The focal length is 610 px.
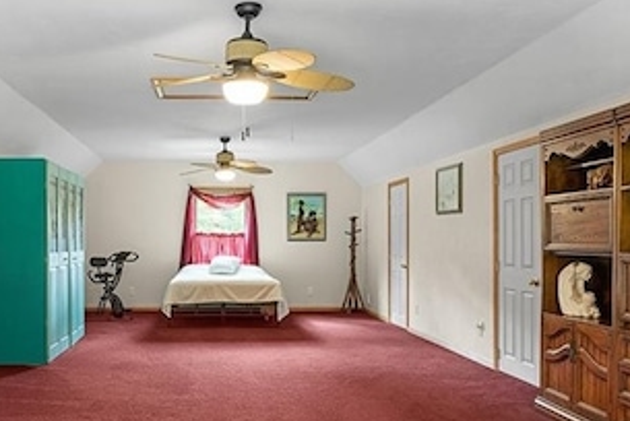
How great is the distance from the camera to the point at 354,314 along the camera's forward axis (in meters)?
9.78

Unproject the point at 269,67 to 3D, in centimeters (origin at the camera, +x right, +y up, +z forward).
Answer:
(-26, 75, 327)

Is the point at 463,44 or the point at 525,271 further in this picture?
the point at 525,271

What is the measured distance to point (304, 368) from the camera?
18.4ft

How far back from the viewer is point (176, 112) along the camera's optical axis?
243 inches

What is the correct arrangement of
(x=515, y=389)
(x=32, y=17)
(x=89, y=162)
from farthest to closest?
(x=89, y=162)
(x=515, y=389)
(x=32, y=17)

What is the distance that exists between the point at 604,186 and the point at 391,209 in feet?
16.2

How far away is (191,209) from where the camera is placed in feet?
32.0

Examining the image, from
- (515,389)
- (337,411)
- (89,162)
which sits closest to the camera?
(337,411)

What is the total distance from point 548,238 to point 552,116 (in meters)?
1.09

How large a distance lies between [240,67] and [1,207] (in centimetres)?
326

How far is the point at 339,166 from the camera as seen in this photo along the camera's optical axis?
1029 centimetres

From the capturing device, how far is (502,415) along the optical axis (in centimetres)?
428

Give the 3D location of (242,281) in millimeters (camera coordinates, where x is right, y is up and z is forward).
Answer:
(-1007, -974, 8142)

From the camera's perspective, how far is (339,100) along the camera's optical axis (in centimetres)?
580

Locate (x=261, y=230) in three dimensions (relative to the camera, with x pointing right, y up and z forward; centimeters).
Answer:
(-93, -34, 1008)

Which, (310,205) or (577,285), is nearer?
(577,285)

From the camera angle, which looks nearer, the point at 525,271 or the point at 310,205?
the point at 525,271

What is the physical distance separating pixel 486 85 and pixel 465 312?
2495 millimetres

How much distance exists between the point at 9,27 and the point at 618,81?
3.79m

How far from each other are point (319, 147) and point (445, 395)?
182 inches

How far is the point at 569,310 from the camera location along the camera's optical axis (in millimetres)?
4251

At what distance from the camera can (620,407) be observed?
144 inches
